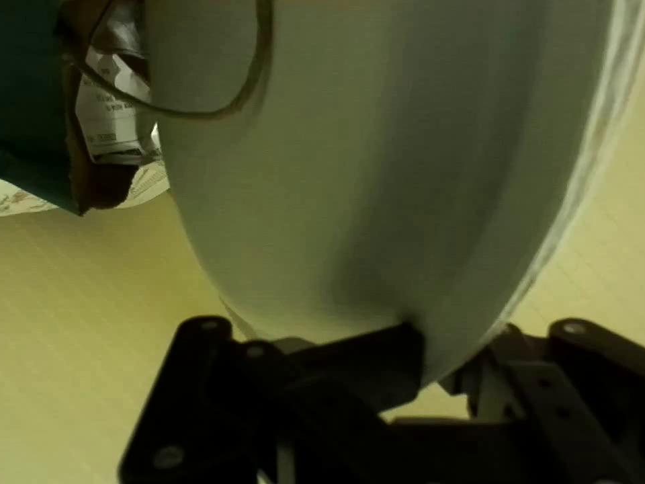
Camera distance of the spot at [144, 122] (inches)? 13.4 inches.
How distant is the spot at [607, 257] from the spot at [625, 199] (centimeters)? 16.5 centimeters.
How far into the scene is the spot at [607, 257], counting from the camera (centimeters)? 140.3 centimeters.
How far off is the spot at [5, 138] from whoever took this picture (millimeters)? 224 millimeters.
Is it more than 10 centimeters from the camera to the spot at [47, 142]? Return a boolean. True
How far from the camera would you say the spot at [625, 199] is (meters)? 1.363 meters.
